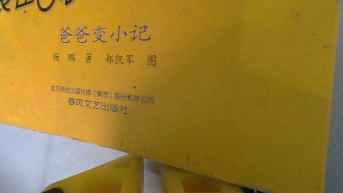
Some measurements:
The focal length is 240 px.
| EE-frame vertical error the yellow book seen at (x=198, y=79) (cm; positive means down) | -4.2 |
| the yellow book seen at (x=198, y=79) left or right of hand | right |
